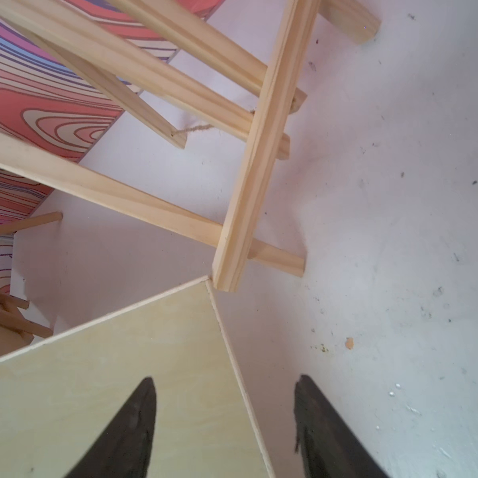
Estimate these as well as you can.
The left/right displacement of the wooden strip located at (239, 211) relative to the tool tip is 5 mm right.
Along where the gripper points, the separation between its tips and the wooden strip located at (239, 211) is 84 mm.
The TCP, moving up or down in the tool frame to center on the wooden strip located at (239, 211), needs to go 31 mm up.
